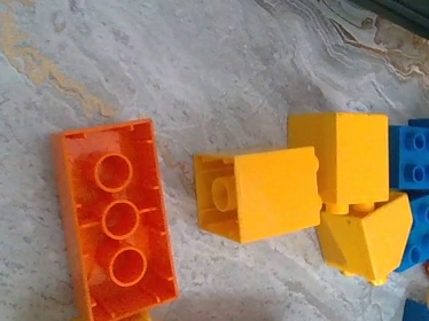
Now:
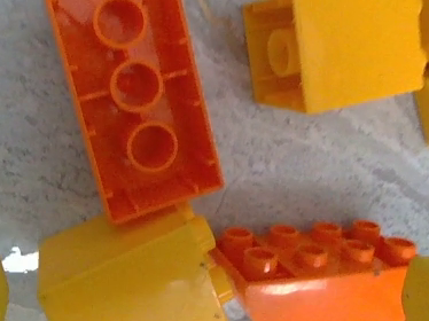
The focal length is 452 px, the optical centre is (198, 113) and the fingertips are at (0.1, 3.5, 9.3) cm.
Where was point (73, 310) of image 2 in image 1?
out of view
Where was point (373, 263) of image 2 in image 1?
out of view
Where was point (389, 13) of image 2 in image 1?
[297, 171]
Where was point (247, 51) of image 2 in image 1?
[195, 188]
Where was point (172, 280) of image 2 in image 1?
out of view
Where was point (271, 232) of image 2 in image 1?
out of view
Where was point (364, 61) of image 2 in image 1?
[280, 205]
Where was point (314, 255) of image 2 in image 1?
out of view
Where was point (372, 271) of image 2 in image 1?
out of view
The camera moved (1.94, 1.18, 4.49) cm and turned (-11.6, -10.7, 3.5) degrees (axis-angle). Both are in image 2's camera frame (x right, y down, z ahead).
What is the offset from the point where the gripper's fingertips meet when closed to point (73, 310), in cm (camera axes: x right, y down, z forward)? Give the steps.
Match in image 1: out of view, so can't triangulate
Depth by eye: about 10.1 cm
Right of the camera = (x - centre x) * depth / focal length = (73 - 198) * 10.1 / 452 = -2.8 cm
Down from the camera = (y - centre y) * depth / focal length = (310 - 113) * 10.1 / 452 = 4.4 cm
Offset = (right, down, depth) - fingertips = (-2.8, 4.4, 10.1) - (0.1, 3.5, 9.3) = (-2.9, 0.9, 0.8) cm
Between the fingers? maybe
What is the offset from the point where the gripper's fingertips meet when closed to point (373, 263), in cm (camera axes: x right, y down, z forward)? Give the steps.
Match in image 1: out of view, so can't triangulate
Depth by eye: about 13.0 cm
Right of the camera = (x - centre x) * depth / focal length = (373 - 198) * 13.0 / 452 = 5.0 cm
Down from the camera = (y - centre y) * depth / focal length = (263 - 113) * 13.0 / 452 = 4.3 cm
Offset = (right, down, depth) - fingertips = (5.0, 4.3, 13.0) - (0.1, 3.5, 9.3) = (4.9, 0.8, 3.7) cm
Between the fingers? no
